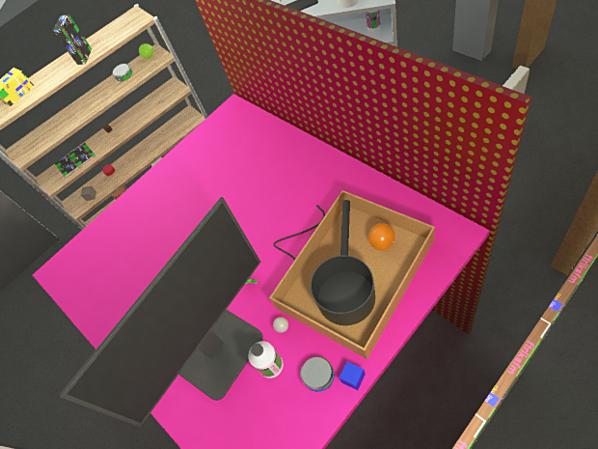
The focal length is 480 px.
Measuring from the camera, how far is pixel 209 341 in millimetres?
1292

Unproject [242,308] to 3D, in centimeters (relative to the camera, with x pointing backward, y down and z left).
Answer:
(-141.5, 24.6, 16.5)

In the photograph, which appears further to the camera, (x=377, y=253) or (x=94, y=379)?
(x=377, y=253)

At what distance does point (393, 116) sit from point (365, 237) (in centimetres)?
36.3

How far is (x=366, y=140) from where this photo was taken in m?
1.51

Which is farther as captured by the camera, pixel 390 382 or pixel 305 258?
pixel 390 382

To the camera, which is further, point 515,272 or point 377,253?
point 515,272

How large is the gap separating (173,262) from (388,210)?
2.163 ft

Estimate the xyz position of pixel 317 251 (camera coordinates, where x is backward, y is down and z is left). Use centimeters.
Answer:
(-146.0, 8.2, -5.7)

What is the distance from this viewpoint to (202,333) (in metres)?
1.23

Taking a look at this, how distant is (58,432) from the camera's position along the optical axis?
7.452ft

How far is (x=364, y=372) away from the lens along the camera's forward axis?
1.22 meters

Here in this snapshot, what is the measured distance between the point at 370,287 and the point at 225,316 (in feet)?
1.40

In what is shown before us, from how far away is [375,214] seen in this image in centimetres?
146.7

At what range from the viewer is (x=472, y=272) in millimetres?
1669

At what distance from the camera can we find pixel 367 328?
1301 millimetres

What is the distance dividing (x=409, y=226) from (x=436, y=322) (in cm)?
93.0
